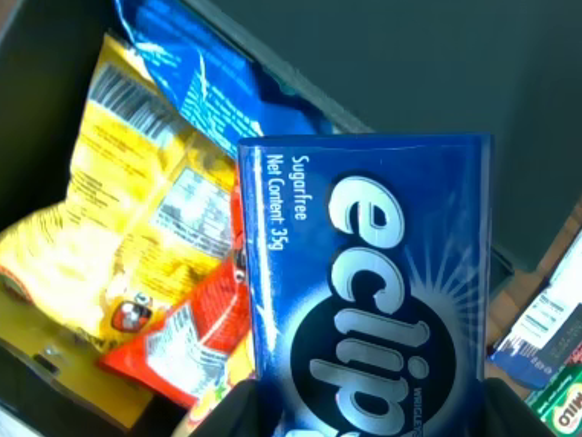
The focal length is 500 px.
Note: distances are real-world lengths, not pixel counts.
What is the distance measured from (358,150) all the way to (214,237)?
187 mm

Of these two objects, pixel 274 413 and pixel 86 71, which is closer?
pixel 274 413

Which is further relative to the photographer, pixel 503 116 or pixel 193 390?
pixel 193 390

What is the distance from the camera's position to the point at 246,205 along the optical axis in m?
0.074

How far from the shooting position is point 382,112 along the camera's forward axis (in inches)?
6.99

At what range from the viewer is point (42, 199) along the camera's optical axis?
28.8 centimetres

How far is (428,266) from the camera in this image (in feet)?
0.226

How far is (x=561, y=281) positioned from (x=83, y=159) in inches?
9.14

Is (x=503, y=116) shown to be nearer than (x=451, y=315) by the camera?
No

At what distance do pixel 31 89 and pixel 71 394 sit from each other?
0.143 m

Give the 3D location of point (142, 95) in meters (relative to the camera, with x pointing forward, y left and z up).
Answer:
(0.239, 0.066, 0.056)

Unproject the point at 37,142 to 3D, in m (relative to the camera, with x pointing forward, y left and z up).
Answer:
(0.256, 0.119, 0.036)

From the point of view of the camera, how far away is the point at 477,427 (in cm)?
7.2

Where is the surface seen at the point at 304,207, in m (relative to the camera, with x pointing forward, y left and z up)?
(0.071, -0.002, 0.002)

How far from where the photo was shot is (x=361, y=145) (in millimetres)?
68

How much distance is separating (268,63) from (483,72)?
8.0cm

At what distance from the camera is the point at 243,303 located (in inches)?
8.98

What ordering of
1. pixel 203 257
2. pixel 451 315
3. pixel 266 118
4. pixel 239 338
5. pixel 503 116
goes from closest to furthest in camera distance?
pixel 451 315 < pixel 503 116 < pixel 266 118 < pixel 239 338 < pixel 203 257

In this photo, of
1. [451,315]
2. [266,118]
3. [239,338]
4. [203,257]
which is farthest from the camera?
[203,257]

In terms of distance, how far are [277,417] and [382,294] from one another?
0.086 feet

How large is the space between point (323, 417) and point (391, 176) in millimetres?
38

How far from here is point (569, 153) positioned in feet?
0.576

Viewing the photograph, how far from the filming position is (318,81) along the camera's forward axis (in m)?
0.179
